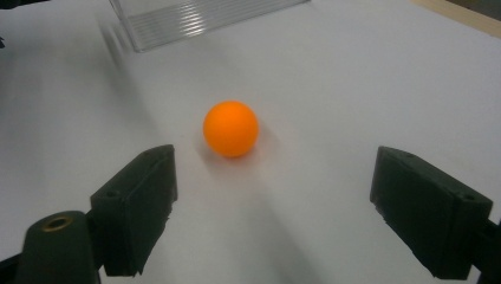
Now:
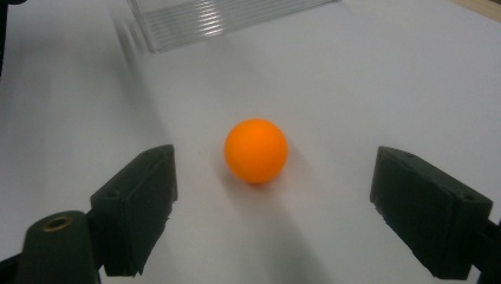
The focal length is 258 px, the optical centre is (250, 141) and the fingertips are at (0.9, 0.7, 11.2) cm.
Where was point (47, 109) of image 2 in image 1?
[40, 106]
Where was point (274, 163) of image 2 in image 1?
[247, 138]
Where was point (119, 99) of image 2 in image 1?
[109, 96]
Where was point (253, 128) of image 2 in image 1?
[228, 108]
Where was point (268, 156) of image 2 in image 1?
[242, 132]
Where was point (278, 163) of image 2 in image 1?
[251, 138]
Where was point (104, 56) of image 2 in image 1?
[92, 57]
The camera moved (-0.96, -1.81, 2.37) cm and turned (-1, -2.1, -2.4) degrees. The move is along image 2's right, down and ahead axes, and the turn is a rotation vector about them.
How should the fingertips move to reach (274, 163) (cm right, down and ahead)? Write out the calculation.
In image 1: (247, 138)
Lens distortion: small
Corrected for the turn = (247, 138) rotated by (1, 2.1, 2.4) degrees = (257, 134)
Disparity in y = 134 - 163 = -29 px
Pixels from centre = 134 - 141 = -7 px
Depth = (focal length * move down - pixels from centre * move ahead) / disparity = (258 * (-1.81) - (-7) * 2.37) / (-29) = (-466.98 - (-16.59)) / (-29) = -450.39 / (-29) = 15.5 cm
Right of the camera = (x - centre x) * depth / focal length = (274 - 250) * 15.5 / 258 = 1.4 cm
Down from the camera = (y - centre y) * depth / focal length = (163 - 141) * 15.5 / 258 = 1.3 cm
Offset = (right, down, depth) - fingertips = (1.4, 1.3, 15.5) - (0.9, 0.7, 11.2) = (0.5, 0.6, 4.3) cm
Between the fingers? no
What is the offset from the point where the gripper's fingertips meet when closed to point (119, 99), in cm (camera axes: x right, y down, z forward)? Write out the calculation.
In image 1: (109, 96)
Lens distortion: small, but the parallax is too slight for a reliable depth
Depth by eye: about 22.9 cm
Right of the camera = (x - centre x) * depth / focal length = (119 - 250) * 22.9 / 258 = -11.6 cm
Down from the camera = (y - centre y) * depth / focal length = (99 - 141) * 22.9 / 258 = -3.7 cm
Offset = (right, down, depth) - fingertips = (-11.6, -3.7, 22.9) - (0.9, 0.7, 11.2) = (-12.5, -4.4, 11.7) cm
Between the fingers? no
